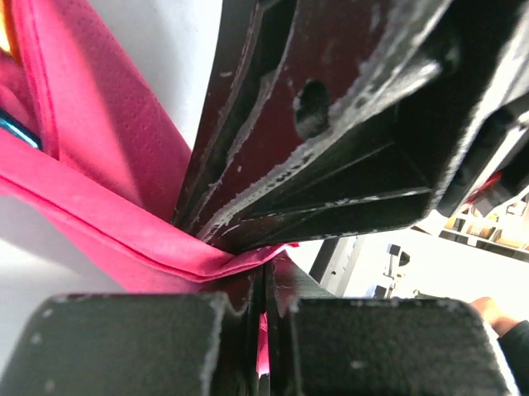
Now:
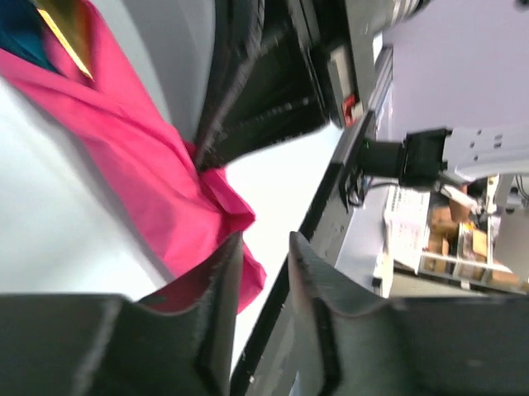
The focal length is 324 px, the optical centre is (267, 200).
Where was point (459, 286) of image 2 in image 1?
[466, 242]
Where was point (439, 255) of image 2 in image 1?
hidden
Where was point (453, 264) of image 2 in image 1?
[462, 222]
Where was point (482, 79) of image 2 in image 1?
out of view
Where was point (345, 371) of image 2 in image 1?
on the gripper
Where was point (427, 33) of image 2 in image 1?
out of view
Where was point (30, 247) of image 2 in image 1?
out of view
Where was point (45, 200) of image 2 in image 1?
out of view
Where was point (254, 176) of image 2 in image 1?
hidden
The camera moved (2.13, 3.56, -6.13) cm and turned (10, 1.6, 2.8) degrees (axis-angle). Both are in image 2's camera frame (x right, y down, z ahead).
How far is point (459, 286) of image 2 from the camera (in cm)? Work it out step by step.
In image 1: (466, 242)
Lens distortion: small
Without the rotation = (466, 242) rotated by (-10, -1.6, -2.8) degrees = (464, 290)
Disparity in x = 464 − 459 = 5 px, too small to triangulate
Depth ≈ 394.9 cm
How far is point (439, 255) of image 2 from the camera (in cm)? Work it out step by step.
In image 1: hidden, so can't triangulate
Depth ≈ 405.1 cm
